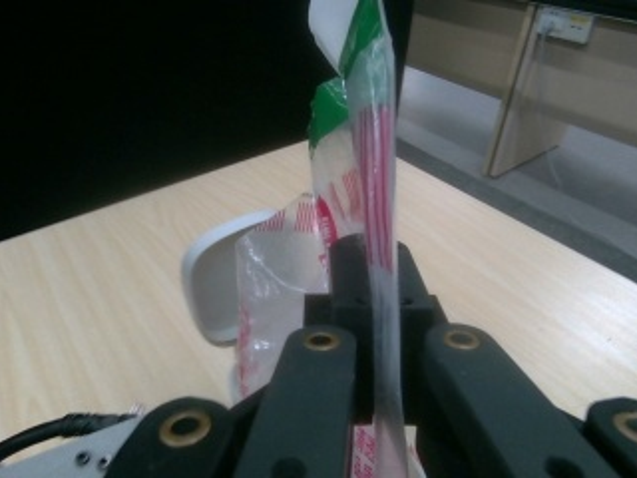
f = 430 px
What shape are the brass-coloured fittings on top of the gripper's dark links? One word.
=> Round
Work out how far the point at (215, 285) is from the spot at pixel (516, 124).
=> Approx. 187.9 cm
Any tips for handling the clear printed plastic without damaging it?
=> Grip it gently and move slowly, since the thin film can crease or tear easily.
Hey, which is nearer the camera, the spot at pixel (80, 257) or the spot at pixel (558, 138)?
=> The spot at pixel (80, 257)
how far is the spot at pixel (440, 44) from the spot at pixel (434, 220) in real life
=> Approx. 157.4 cm
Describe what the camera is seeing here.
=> A dark gripper is holding thin clear plastic packaging with red and green print over a light wood table, with a pale rounded object behind it.
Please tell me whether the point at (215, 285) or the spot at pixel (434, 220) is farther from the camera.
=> The spot at pixel (434, 220)
